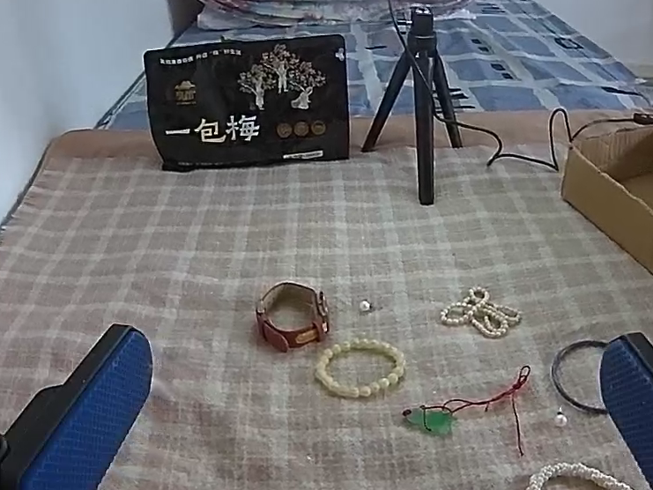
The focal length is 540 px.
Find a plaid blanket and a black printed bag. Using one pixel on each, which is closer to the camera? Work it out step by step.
Plaid blanket: at (211, 257), depth ≈ 48.1 cm
Black printed bag: at (247, 112), depth ≈ 60.9 cm
Depths: 48.1 < 60.9
Answer: plaid blanket
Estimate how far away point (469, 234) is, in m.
0.52
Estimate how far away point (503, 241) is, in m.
0.51
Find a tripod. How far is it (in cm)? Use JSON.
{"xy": [424, 41], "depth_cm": 56.2}
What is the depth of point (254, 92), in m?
0.60
